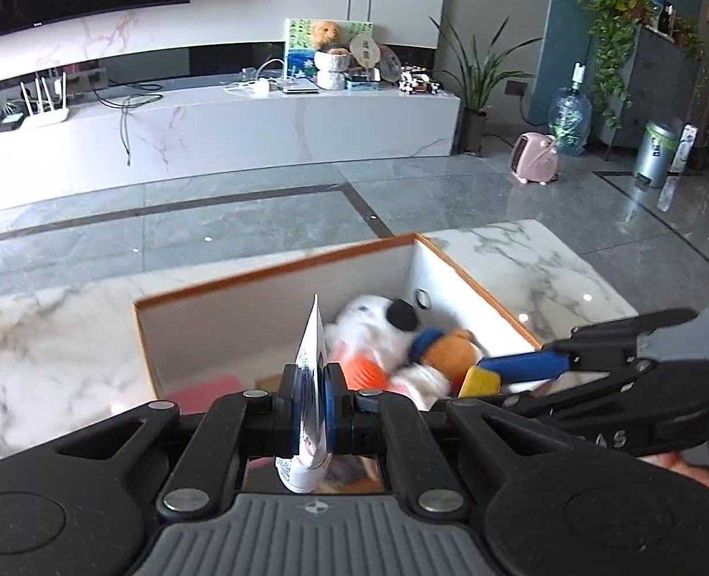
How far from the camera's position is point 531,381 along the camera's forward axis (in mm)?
232

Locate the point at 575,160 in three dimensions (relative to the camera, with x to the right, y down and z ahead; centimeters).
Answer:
(140.2, -77.5, 237.3)

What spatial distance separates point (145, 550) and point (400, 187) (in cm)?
174.0

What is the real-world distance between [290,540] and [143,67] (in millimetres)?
1961

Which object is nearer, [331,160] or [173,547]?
[173,547]

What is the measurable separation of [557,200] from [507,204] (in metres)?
0.339

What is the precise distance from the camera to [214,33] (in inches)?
58.81

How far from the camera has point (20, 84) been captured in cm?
122.8

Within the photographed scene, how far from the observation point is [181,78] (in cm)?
163.4

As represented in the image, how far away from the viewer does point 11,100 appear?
4.071ft

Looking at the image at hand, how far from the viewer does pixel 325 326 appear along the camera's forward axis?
434mm

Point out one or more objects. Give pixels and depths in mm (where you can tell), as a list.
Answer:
- white cream tube [311, 359]
- box [256, 283]: 384 mm

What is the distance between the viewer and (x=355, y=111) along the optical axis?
171.9cm

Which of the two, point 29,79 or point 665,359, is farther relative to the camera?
point 29,79

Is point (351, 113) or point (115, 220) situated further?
point (351, 113)

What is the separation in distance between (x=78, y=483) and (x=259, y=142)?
5.693 feet

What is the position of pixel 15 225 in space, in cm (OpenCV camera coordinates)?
(-127.0, -22.7, 125.3)

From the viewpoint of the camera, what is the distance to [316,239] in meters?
1.362
